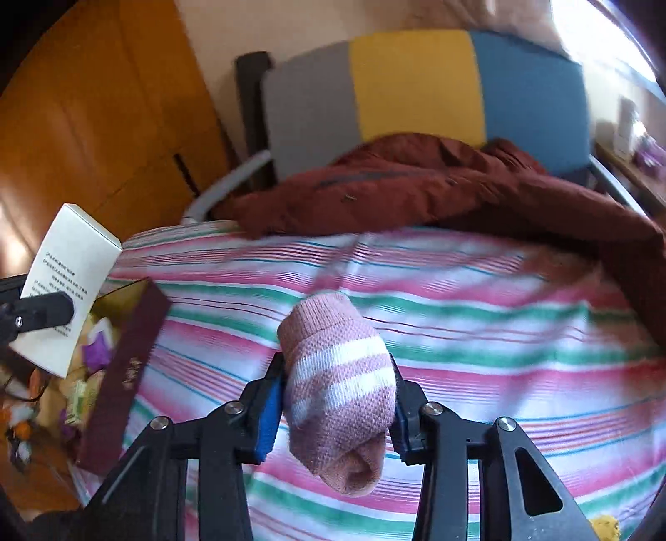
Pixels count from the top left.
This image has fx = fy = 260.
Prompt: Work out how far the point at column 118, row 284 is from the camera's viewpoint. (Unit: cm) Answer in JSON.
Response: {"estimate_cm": 45.6}

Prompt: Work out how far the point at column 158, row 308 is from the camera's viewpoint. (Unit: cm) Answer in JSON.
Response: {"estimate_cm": 29.2}

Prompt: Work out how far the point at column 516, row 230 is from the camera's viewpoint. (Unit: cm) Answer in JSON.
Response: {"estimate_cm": 23.6}

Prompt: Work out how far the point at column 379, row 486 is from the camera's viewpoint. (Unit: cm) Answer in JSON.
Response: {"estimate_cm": 13.1}

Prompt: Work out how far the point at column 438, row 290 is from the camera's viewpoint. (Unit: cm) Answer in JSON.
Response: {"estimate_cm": 22.7}

